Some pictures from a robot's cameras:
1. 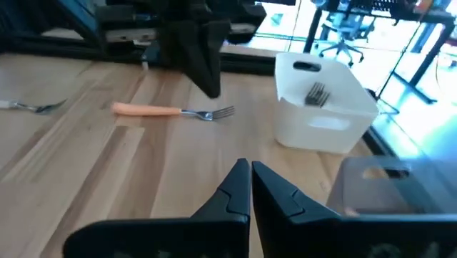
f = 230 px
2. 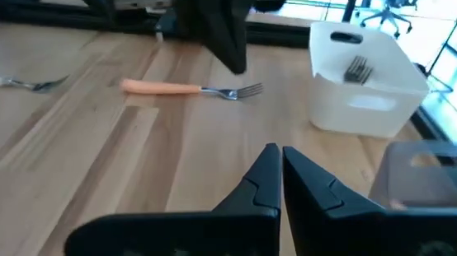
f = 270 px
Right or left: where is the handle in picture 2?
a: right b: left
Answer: b
